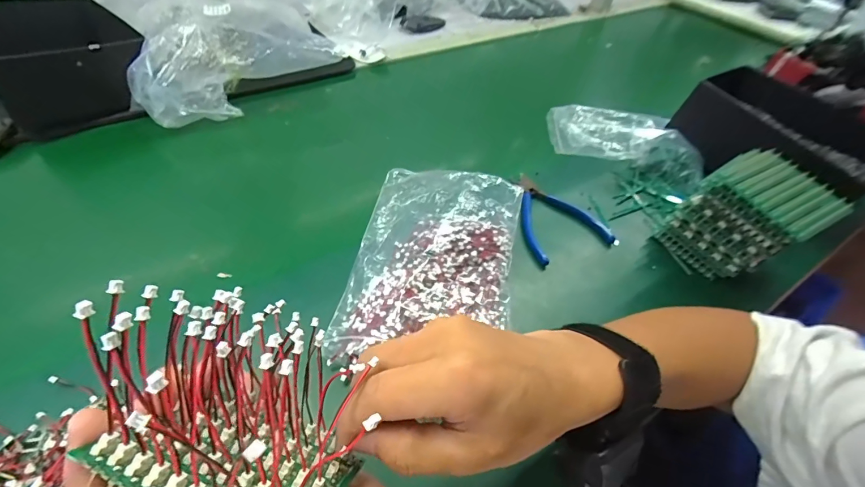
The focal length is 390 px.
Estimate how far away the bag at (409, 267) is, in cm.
40.4
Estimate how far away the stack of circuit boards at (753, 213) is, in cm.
41.6
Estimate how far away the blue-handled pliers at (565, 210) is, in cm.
48.3
